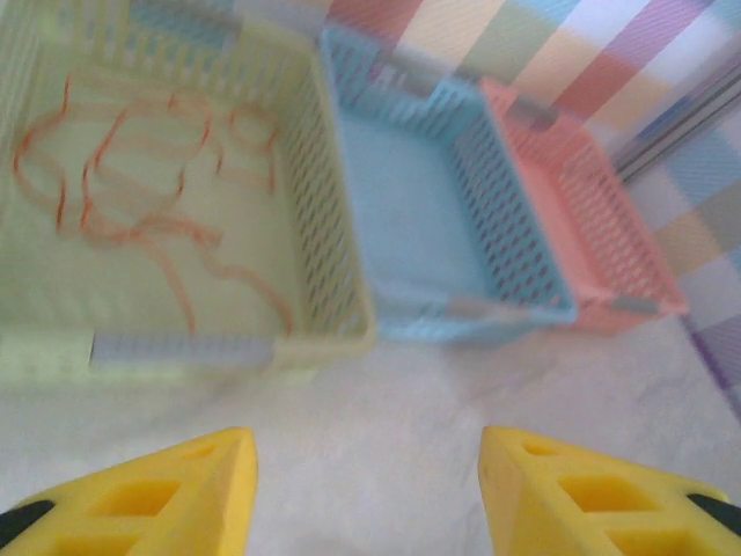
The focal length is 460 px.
Query: How far apart are the fingertips and the yellow-green basket at (324, 196)? No need to be exact.
Result: 26 cm.
